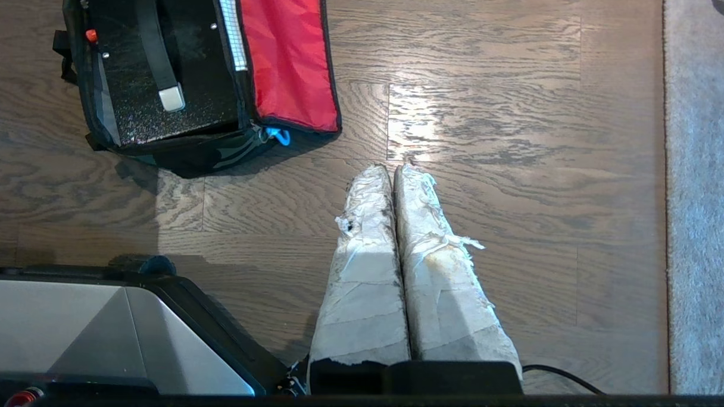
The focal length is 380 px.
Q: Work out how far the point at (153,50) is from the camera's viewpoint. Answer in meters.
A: 0.457 m
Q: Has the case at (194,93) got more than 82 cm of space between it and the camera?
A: no
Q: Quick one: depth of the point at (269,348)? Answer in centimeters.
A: 58.6 cm
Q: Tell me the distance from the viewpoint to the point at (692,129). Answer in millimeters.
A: 603 mm
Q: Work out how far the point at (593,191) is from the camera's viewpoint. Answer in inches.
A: 23.5 in
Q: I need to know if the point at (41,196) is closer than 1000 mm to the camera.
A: yes
